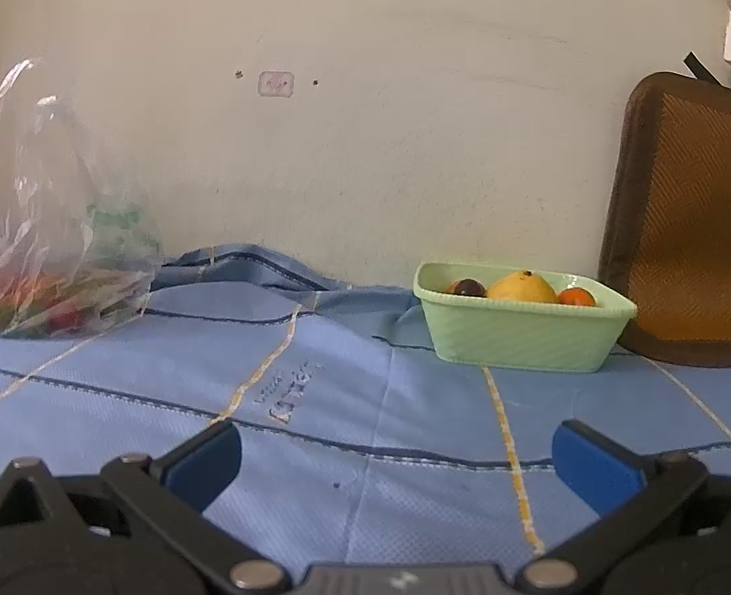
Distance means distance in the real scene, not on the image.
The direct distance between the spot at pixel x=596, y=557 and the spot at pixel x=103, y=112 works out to 22.0 inches.
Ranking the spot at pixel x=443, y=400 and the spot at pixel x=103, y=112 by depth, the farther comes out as the spot at pixel x=103, y=112.
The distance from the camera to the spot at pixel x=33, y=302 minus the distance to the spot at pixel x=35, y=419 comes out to 4.4 inches.
